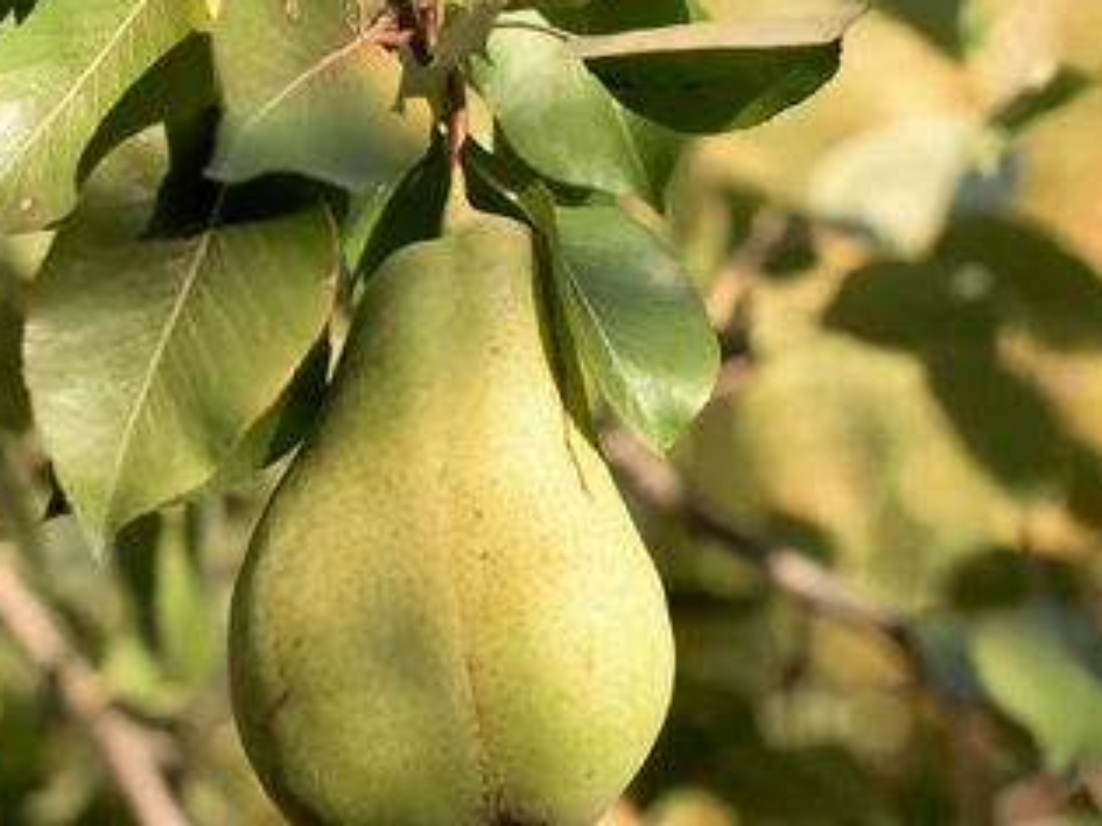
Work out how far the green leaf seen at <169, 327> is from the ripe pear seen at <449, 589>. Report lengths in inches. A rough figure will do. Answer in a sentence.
The real-world distance between the green leaf seen at <169, 327> and the ripe pear seen at <449, 589> is approximately 2 in.
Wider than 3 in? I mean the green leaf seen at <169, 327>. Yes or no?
no
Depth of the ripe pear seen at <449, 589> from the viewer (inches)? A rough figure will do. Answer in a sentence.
Looking through the camera, the ripe pear seen at <449, 589> is about 24 in away.
